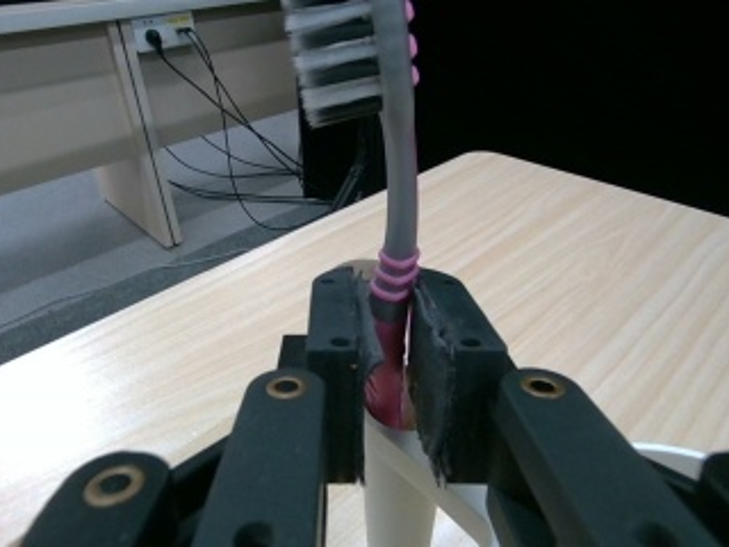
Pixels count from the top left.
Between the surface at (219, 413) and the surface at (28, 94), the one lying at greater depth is the surface at (28, 94).
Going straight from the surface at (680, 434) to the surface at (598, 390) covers 3.7 centimeters.
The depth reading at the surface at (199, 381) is 25.4 centimeters.
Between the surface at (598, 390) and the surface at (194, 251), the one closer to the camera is the surface at (598, 390).
